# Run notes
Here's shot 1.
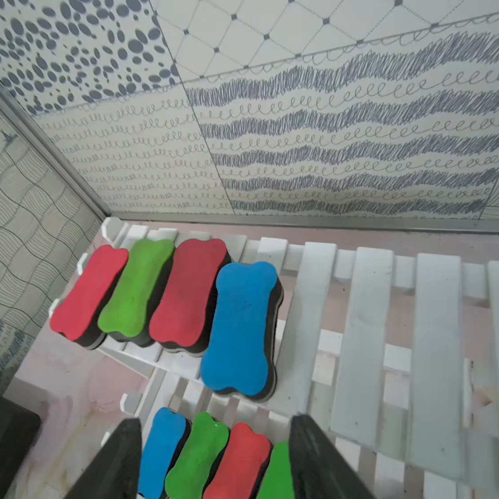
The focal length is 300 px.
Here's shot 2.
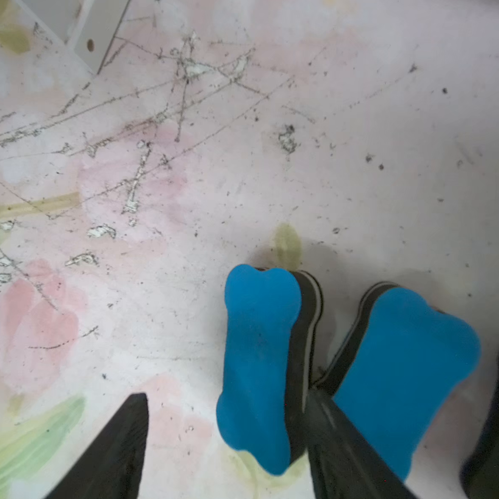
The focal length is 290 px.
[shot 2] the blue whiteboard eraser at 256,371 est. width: 1.4 inches
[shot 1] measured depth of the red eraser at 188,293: 7.4 inches
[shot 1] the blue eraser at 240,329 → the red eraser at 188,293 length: 1.7 inches
